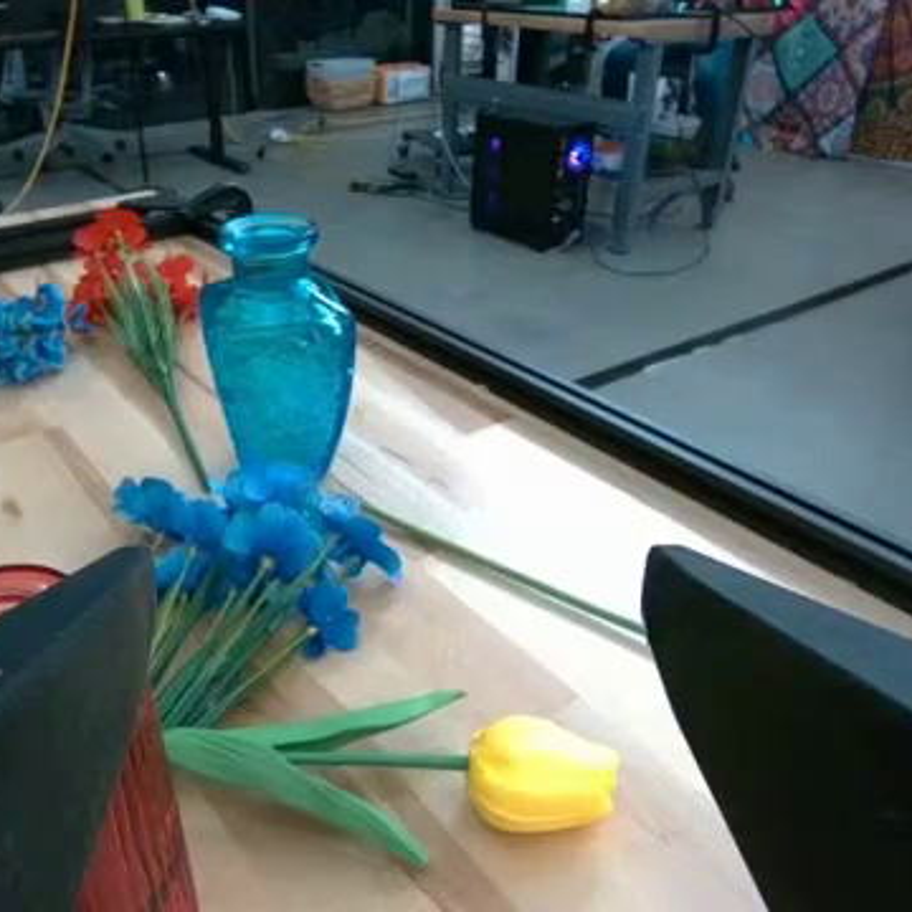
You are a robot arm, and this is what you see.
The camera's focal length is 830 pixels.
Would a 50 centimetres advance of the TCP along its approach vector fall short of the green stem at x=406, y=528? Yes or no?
No
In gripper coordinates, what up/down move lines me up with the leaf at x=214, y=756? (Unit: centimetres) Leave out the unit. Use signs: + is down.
12
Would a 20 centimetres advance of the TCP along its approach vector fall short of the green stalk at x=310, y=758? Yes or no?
No
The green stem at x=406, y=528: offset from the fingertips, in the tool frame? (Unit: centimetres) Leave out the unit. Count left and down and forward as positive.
-2, 12, 25
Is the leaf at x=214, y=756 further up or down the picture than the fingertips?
Down
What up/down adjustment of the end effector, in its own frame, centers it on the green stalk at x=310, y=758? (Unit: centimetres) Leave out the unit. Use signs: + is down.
13
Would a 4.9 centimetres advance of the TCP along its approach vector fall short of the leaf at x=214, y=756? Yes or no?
Yes
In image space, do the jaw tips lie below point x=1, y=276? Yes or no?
Yes
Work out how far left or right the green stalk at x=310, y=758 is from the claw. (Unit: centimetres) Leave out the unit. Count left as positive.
2
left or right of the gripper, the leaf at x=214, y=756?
left
